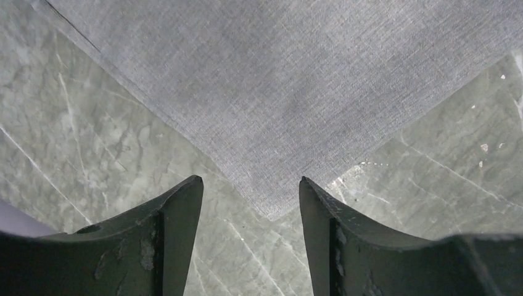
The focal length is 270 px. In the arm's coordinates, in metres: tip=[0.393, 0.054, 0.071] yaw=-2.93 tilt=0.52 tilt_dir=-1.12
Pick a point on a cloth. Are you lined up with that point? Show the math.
Cloth: at (287, 81)
Spot straight below the gripper: (264, 142)
Error right in the picture ≈ 0.015 m
Error up in the picture ≈ 0.047 m
Picture right, in the arm's axes = (cos(yaw), sin(yaw)) = (cos(-2.93), sin(-2.93)) = (-0.978, -0.210)
Picture up, in the arm's axes = (-sin(yaw), cos(yaw)) = (0.210, -0.978)
Move = error right × picture right + error up × picture up = 0.015 × (-0.978, -0.210) + 0.047 × (0.210, -0.978) = (-0.005, -0.049) m
Target = tip + move = (0.393, 0.054) + (-0.005, -0.049) = (0.388, 0.005) m
Distance to move = √((-0.005)² + (-0.049)²) = 0.049 m
Lined up (within 0.02 m)? 0.049 ≥ 0.02, so no
